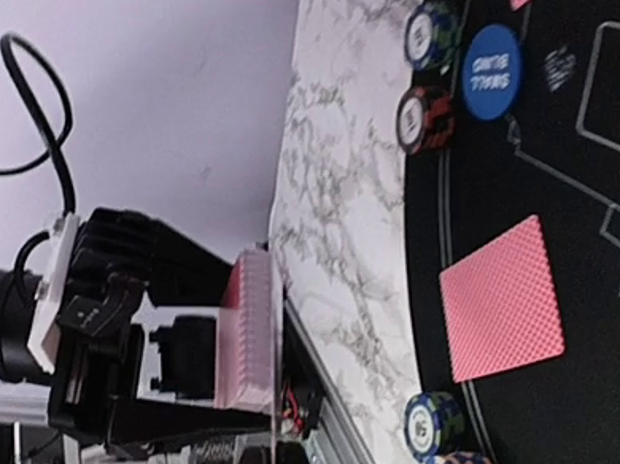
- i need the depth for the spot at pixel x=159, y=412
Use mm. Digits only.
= 222
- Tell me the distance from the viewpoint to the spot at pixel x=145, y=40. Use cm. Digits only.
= 62
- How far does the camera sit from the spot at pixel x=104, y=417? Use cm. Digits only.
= 22
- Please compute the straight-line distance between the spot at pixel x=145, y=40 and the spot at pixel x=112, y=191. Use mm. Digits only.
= 205
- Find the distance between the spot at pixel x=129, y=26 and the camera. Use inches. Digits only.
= 24
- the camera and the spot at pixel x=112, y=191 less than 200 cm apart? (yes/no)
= Yes
